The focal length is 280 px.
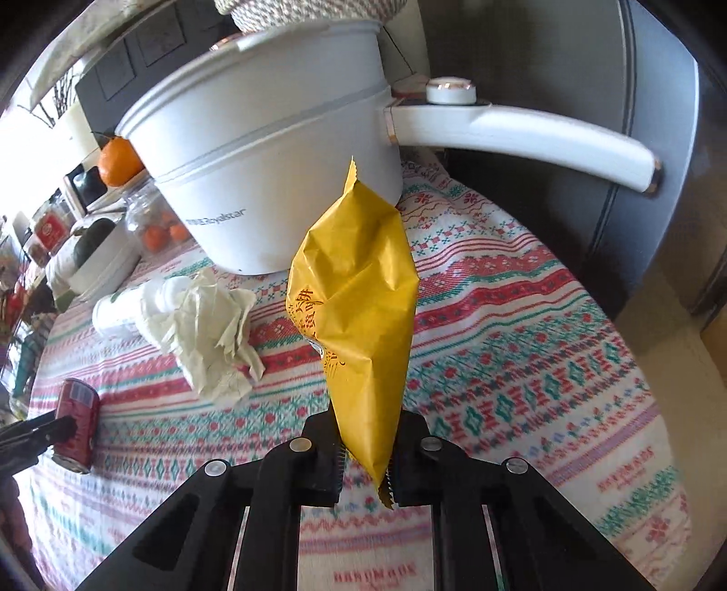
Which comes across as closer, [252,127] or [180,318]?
[252,127]

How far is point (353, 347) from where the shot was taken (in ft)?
0.223

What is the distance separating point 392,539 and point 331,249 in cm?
12.7

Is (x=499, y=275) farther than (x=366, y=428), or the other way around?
(x=499, y=275)

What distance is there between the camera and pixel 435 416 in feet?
0.438

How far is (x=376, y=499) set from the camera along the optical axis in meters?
0.115

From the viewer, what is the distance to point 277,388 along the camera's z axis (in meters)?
0.163

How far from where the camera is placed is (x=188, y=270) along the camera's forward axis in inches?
10.54

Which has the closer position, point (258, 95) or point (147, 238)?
point (258, 95)

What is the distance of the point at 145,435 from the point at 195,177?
0.639 ft

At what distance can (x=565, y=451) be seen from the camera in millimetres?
103

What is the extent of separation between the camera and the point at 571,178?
0.692ft

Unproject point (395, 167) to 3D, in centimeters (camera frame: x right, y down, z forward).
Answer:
(2.4, -12.5, 20.4)

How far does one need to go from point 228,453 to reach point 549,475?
179 millimetres

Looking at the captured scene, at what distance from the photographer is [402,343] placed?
0.069 m

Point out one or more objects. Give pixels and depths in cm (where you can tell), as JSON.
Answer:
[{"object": "tissue", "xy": [205, 328], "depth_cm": 15.9}, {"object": "can", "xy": [82, 423]}, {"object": "bottle", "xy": [118, 312]}, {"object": "cloth", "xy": [523, 355], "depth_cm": 14.0}, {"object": "packet", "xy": [359, 300], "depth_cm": 7.2}, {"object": "pot", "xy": [273, 173], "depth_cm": 14.3}]

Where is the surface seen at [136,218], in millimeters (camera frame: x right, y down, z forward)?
(-309, -137, 266)

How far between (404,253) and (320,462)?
0.064 metres
